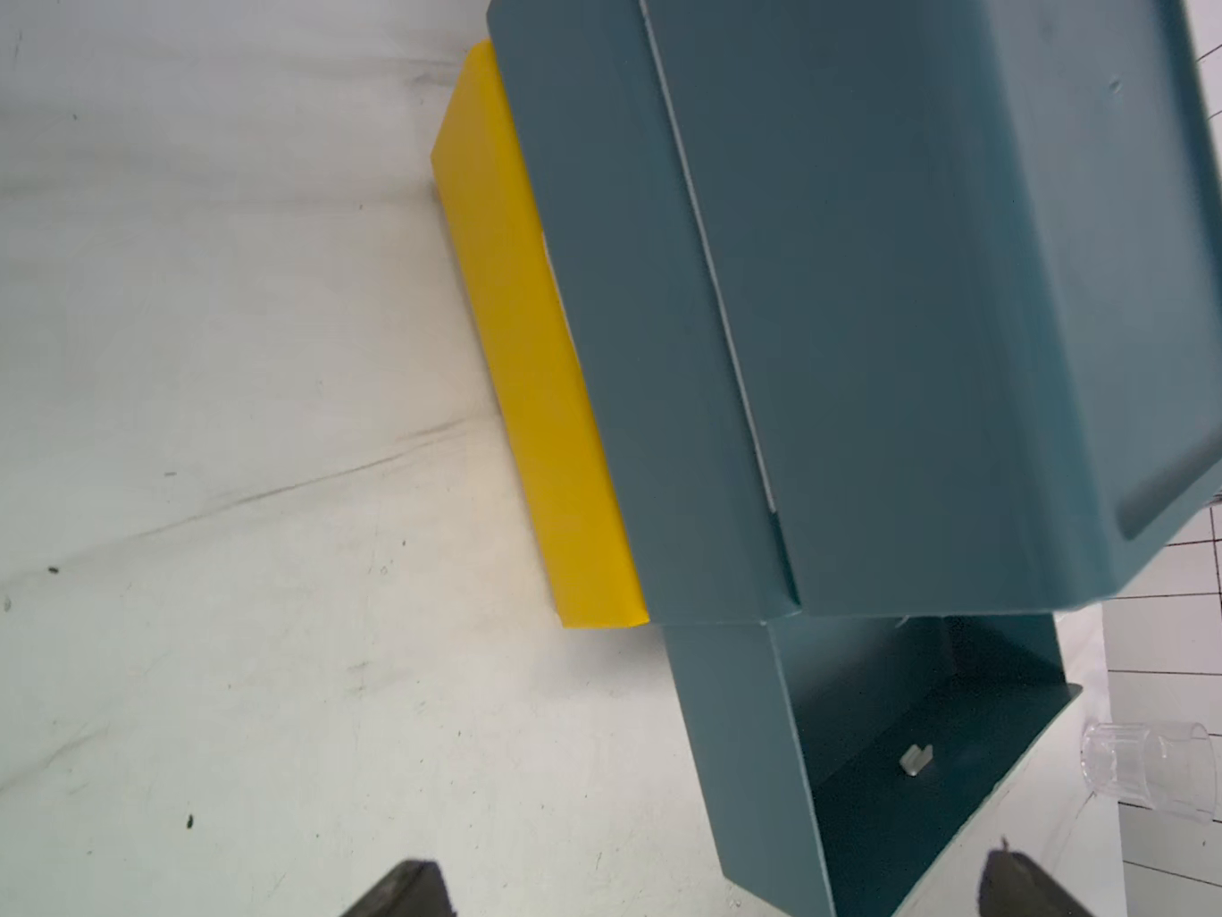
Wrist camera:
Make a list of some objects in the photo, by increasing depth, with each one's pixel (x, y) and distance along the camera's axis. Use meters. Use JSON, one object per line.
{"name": "yellow box", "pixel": [490, 211], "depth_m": 0.225}
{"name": "clear glass cup", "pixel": [1167, 767], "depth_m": 0.547}

